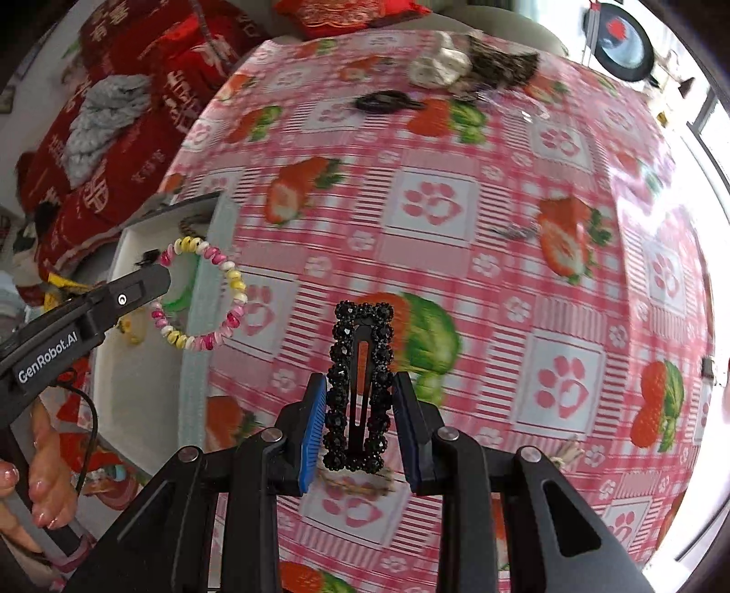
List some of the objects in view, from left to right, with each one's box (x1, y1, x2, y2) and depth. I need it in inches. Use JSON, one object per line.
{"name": "white storage box", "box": [92, 198, 217, 475], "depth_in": 9.8}
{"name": "beige hair tie", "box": [317, 454, 395, 498], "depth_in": 6.9}
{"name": "black hair claw clip", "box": [355, 90, 426, 114], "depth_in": 9.8}

